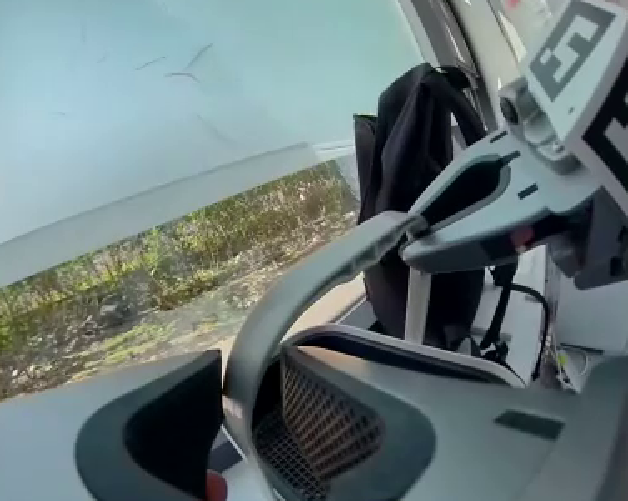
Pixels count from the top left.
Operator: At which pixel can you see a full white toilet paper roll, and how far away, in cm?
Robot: Full white toilet paper roll not found.
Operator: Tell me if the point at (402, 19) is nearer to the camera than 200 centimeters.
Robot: Yep.
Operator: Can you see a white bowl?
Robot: Nope.
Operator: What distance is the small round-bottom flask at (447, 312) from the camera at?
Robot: Small round-bottom flask not visible.
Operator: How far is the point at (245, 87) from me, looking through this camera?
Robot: Approx. 35.6 centimeters.
